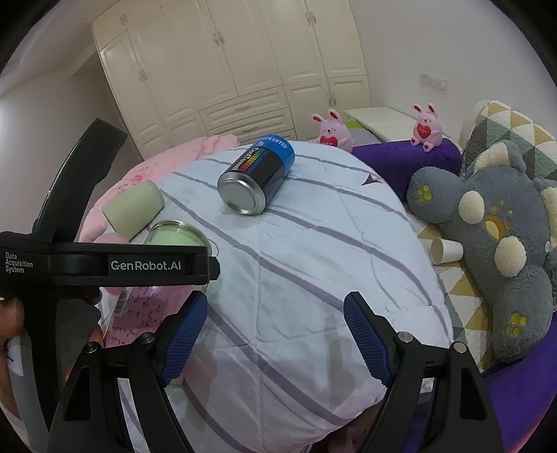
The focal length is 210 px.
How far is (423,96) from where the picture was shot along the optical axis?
822mm

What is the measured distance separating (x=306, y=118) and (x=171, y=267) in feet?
6.571

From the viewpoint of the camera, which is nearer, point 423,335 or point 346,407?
point 346,407

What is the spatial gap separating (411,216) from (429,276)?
551mm

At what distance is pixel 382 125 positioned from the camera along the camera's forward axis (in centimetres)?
100.4

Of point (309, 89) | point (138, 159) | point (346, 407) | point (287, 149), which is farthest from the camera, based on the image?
point (138, 159)

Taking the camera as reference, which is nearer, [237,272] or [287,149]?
[237,272]

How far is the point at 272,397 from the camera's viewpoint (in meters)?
0.111

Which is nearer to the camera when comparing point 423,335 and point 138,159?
point 423,335

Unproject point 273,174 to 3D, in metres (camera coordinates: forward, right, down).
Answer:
(0.248, -0.002, -0.077)

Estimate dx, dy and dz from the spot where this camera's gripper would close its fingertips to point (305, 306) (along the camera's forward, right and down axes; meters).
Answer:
(0.025, 0.022, 0.013)

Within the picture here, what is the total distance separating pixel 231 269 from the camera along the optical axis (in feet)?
0.662

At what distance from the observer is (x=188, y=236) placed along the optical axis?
0.584 ft

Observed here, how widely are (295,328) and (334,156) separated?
0.883ft

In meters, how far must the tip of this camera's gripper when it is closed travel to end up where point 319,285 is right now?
0.049

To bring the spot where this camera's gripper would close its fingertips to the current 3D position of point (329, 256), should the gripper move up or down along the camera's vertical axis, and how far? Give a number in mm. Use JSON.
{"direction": "up", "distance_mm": 22}

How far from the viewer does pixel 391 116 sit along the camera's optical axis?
1108mm

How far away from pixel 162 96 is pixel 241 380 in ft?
7.222

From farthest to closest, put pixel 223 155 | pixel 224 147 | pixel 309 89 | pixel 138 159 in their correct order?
pixel 138 159
pixel 309 89
pixel 224 147
pixel 223 155

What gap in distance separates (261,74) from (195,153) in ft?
3.240

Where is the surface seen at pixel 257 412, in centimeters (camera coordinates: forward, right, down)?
(10.5, -1.1, 11.2)

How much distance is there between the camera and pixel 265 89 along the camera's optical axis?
5.019ft

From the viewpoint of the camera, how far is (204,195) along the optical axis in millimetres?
330

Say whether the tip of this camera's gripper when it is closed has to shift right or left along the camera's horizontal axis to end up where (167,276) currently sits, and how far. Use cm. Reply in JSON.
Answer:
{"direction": "left", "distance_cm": 5.1}

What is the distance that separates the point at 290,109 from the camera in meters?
1.673

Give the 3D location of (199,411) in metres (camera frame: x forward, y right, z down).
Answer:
(0.109, -0.053, 0.122)

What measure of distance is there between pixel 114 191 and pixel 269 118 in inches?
55.52
